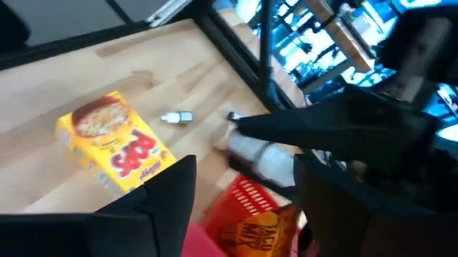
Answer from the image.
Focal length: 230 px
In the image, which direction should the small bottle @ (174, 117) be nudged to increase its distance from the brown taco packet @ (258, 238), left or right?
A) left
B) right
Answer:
A
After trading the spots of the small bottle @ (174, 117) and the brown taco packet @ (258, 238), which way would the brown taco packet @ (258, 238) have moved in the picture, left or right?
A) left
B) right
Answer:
A
